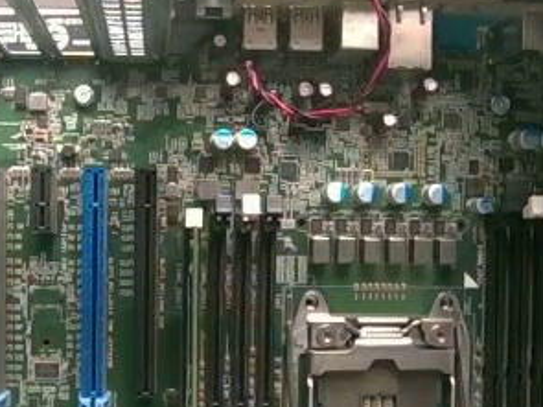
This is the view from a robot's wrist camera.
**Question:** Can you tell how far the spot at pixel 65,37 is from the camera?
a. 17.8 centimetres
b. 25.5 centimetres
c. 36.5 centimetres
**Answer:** b.

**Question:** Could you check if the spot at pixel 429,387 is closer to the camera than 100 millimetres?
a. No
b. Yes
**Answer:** a.

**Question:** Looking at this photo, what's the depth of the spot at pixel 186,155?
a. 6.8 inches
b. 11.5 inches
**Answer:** b.

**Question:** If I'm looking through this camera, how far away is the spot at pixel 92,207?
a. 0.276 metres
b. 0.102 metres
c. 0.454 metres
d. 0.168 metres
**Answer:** a.

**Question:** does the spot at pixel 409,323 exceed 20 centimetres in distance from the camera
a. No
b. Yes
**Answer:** b.

